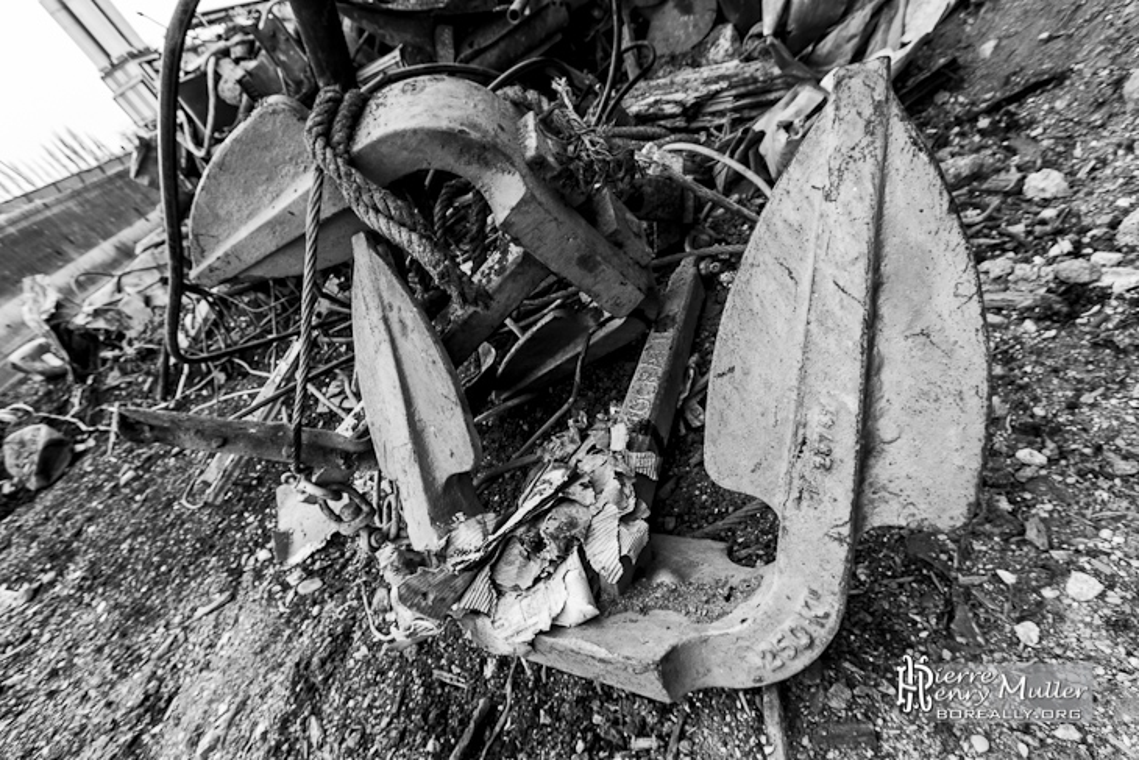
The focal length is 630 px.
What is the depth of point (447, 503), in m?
1.109
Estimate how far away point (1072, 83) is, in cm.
140.6
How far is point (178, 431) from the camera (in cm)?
106.7
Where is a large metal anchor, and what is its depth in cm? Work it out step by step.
Location: (821, 404)
Endpoints: (704, 685), (924, 147)
Apparent size = √((924 − 704)² + (685 − 147)²) = 581 px
Physical size ≈ 74.7 cm
Distance from the camera = focal length × physical size ÷ apparent size = 630 × 74.7 ÷ 581 = 81.0 cm
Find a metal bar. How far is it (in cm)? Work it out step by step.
Location: (244, 437)
Endpoints: (119, 422), (375, 456)
Apparent size = √((375 − 119)² + (456 − 422)²) = 258 px
Physical size ≈ 46.3 cm
Distance from the camera = focal length × physical size ÷ apparent size = 630 × 46.3 ÷ 258 = 113.1 cm
